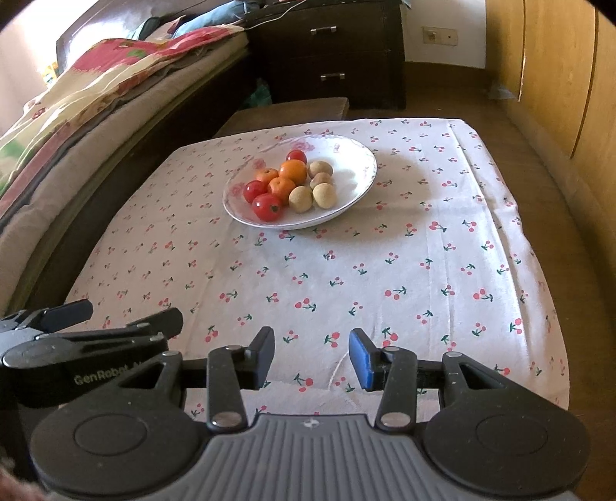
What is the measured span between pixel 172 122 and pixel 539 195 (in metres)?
0.987

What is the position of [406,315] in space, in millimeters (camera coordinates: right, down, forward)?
(80, 40, 228)

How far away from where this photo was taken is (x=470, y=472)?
0.119 feet

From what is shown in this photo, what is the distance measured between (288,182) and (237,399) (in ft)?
0.926

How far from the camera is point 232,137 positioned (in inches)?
19.54

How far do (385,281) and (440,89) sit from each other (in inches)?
51.07

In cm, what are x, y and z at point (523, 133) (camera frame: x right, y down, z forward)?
(79.6, -50.1, 76.3)

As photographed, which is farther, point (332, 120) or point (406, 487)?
point (332, 120)

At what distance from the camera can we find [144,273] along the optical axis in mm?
319

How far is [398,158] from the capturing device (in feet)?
1.159

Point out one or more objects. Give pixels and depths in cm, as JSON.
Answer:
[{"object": "cherry-print tablecloth", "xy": [347, 278], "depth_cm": 26.2}]

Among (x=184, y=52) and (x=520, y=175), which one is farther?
(x=520, y=175)

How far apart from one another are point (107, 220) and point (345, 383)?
0.467 meters

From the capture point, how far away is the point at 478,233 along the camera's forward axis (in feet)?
0.836

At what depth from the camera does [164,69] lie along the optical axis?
1.662 feet

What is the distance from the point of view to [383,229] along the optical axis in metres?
0.287

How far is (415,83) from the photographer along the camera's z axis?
1123 millimetres

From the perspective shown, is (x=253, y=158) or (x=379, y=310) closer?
(x=379, y=310)
